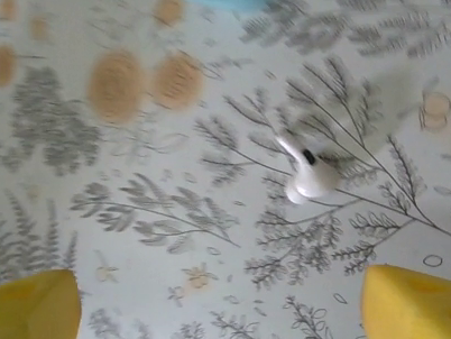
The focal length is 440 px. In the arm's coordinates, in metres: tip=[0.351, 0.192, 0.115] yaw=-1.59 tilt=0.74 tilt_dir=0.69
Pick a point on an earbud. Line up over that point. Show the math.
Earbud: at (315, 180)
Spot straight below the gripper: (345, 229)
Gap right in the image ≈ -0.006 m
Gap up in the image ≈ 0.020 m
Image right, in the arm's axes = (cos(yaw), sin(yaw)) = (cos(-1.59), sin(-1.59)) = (-0.019, -1.000)
Image up, in the arm's axes = (-sin(yaw), cos(yaw)) = (1.000, -0.019)
Move = gap right × image right + gap up × image up = -0.006 × (-0.019, -1.000) + 0.020 × (1.000, -0.019) = (0.020, 0.006) m
Target = tip + move = (0.351, 0.192) + (0.020, 0.006) = (0.371, 0.198) m
Distance to move = √(0.020² + 0.006²) = 0.021 m
Lined up before moving (within 0.02 m)? 0.021 ≥ 0.02, so no
